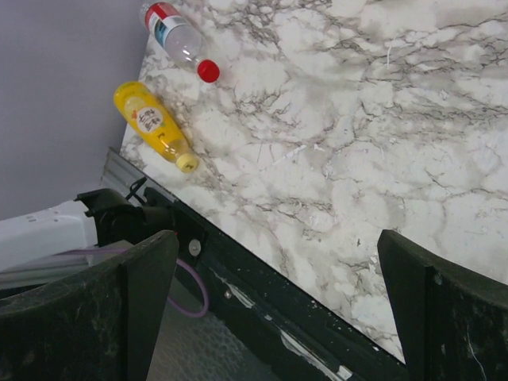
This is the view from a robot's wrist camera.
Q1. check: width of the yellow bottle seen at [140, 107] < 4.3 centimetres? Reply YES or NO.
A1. NO

